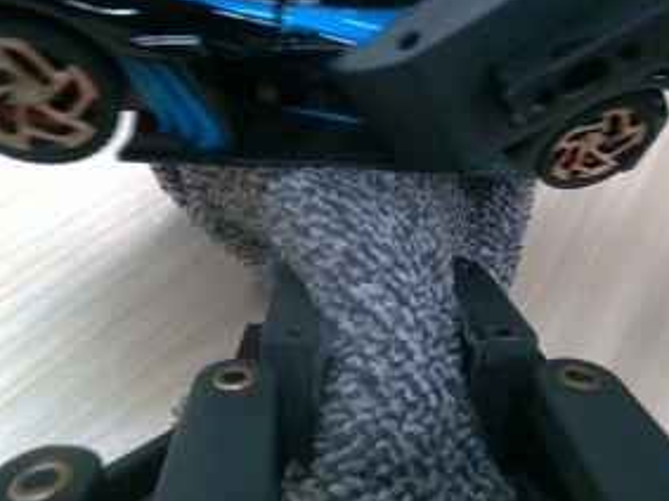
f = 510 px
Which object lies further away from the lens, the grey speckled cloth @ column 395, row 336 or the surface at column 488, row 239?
surface at column 488, row 239
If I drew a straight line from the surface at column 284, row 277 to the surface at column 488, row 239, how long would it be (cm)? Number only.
4.3
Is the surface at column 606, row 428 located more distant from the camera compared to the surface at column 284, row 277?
Nope
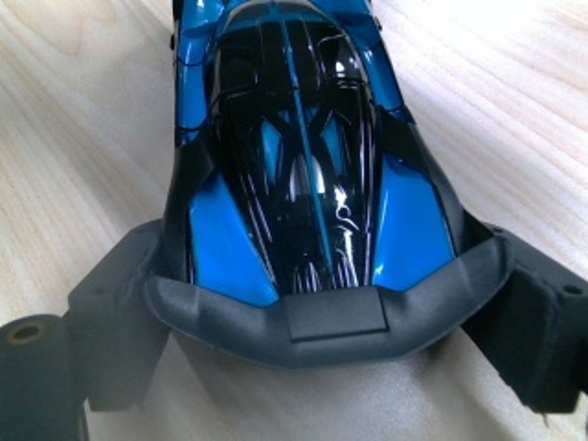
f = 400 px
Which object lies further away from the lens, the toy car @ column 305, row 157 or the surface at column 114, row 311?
toy car @ column 305, row 157
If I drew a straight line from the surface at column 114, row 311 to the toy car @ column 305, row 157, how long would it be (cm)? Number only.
4.9
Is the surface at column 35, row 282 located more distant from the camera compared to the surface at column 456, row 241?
Yep
